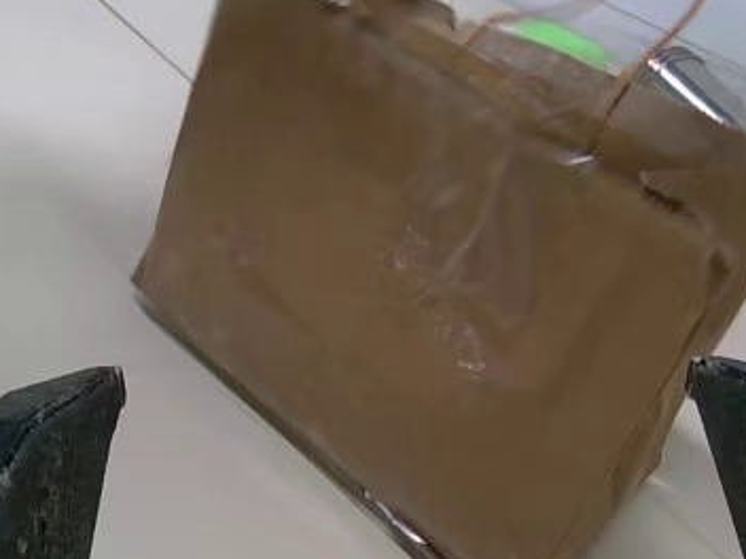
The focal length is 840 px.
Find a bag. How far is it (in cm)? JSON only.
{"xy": [463, 293], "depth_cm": 24.7}
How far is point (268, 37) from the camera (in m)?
0.272
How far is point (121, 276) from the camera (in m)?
0.360
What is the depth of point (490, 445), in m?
0.251
